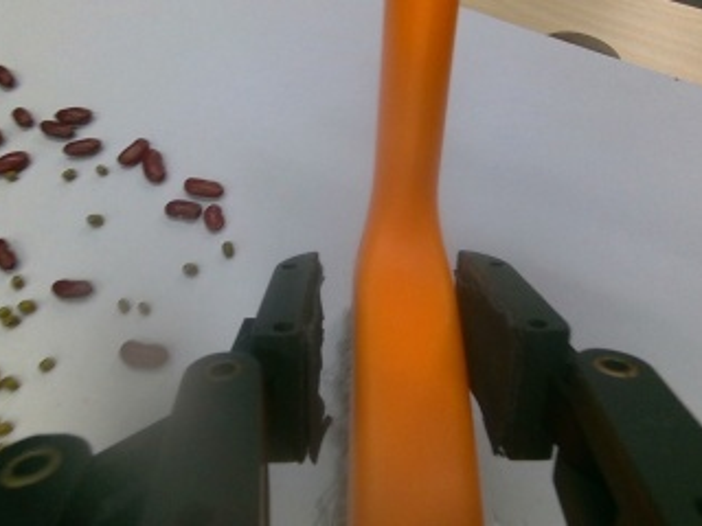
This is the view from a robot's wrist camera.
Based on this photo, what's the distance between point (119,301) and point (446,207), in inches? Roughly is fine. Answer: 5 in
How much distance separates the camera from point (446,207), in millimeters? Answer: 191 mm
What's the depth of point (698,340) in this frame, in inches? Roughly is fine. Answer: 6 in
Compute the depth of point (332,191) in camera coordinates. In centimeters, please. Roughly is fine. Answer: 19 cm
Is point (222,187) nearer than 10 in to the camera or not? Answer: yes
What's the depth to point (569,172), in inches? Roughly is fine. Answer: 8 in
